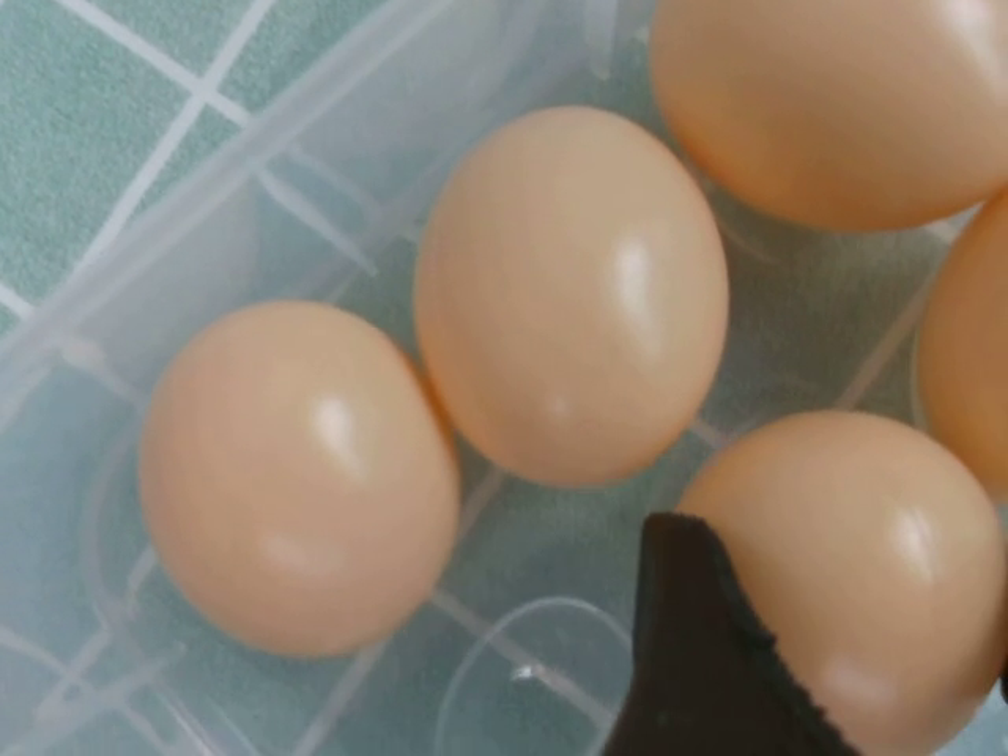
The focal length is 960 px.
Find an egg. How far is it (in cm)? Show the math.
Pixel: (300, 471)
Opposite edges: (225, 318), (366, 641)
Size in pixels = sqrt((366 - 225)**2 + (641 - 318)**2) = 352 px
Real size ~ 5.1 cm
Distance from the camera = focal length * real size / size in pixels = 960 * 5.1 / 352 = 13.9 cm
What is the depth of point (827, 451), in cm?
12.5
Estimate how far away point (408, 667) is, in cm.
16.7
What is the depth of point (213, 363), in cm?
13.4
